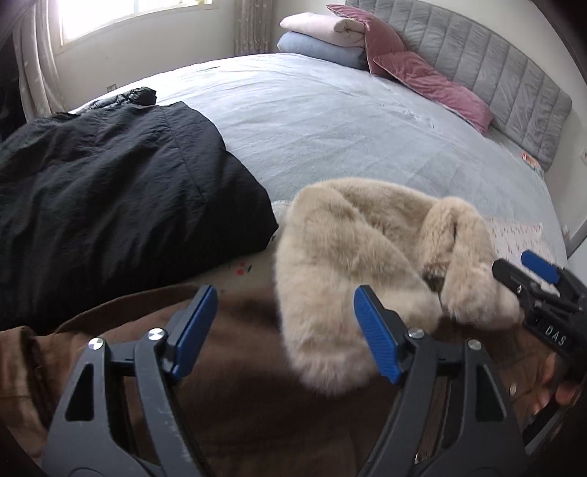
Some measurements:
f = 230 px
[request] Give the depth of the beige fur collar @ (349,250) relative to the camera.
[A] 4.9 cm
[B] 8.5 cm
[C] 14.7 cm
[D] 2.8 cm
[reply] [C]
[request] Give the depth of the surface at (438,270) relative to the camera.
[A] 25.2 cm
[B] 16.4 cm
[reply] [B]
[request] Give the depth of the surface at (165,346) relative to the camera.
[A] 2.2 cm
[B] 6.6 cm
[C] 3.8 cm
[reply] [B]
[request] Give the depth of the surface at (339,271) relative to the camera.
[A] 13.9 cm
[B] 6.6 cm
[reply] [A]
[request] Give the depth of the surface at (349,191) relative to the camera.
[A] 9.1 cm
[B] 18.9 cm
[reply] [B]
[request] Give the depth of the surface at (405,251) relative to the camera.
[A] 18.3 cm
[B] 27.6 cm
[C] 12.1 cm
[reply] [A]
